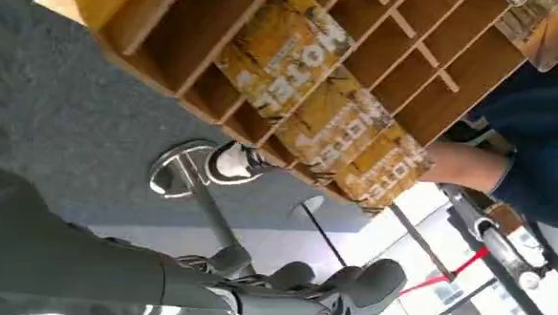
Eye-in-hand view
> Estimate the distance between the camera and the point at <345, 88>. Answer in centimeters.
Around 22.3 centimetres.
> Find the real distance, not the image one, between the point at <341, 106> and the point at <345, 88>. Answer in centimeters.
roughly 1.0 centimetres
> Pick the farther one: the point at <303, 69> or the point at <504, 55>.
That would be the point at <504, 55>.
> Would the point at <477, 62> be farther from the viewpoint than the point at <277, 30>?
yes
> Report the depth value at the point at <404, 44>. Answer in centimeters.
About 21.3 centimetres.
